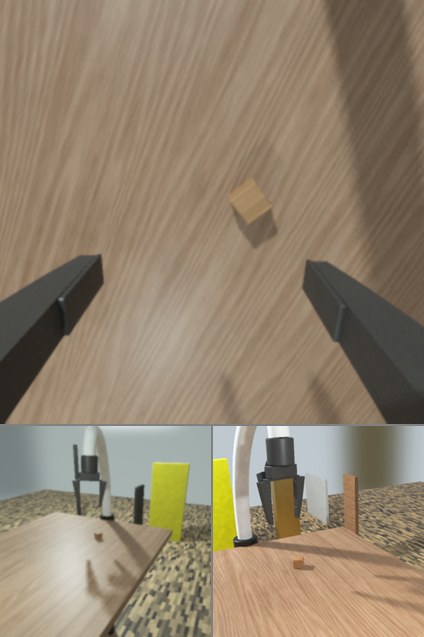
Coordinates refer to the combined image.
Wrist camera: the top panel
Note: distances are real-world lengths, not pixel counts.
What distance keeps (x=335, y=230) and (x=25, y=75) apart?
31.4cm

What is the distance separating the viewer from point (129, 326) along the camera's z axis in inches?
12.02

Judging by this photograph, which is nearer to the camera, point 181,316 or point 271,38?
point 271,38

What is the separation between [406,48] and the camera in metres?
0.226

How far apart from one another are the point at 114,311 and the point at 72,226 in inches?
4.02

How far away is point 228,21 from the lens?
8.80 inches

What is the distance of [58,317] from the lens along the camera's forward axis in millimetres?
83

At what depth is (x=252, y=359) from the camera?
0.314 meters

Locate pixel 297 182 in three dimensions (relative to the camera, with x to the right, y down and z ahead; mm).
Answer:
(80, -27, 258)

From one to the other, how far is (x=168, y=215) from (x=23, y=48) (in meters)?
0.188

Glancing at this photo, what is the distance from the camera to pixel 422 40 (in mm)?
225

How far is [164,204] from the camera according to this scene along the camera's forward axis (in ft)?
0.874

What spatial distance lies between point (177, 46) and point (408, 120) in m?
0.207

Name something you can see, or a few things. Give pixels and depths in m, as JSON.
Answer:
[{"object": "block", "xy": [249, 201], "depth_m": 0.236}]

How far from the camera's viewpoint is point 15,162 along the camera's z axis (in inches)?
10.15

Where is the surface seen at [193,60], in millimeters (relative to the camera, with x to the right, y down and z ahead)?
(-15, -127, 232)
